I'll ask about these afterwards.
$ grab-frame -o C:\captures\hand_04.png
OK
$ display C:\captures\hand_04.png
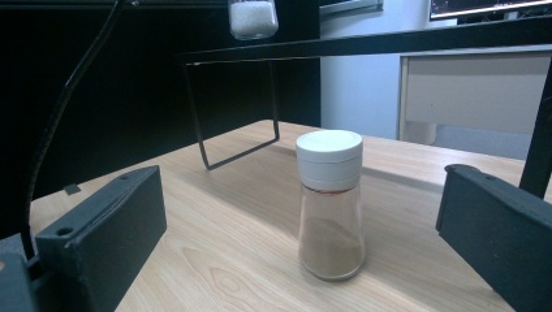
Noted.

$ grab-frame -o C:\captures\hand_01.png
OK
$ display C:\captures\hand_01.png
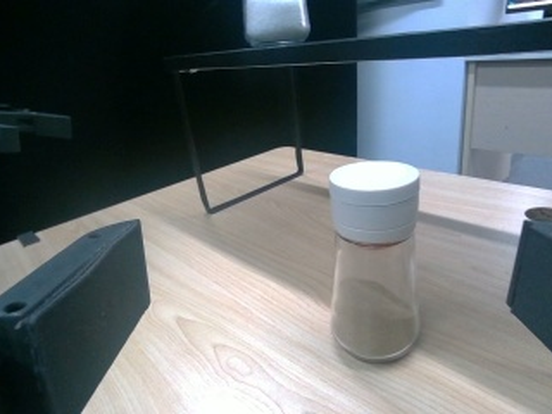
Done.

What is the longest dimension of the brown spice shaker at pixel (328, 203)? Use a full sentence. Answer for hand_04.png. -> A ruler laid along the brown spice shaker at pixel (328, 203) would read about 7 in.
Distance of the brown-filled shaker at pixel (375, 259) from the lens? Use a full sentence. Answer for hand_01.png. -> Looking through the camera, the brown-filled shaker at pixel (375, 259) is about 11 in away.
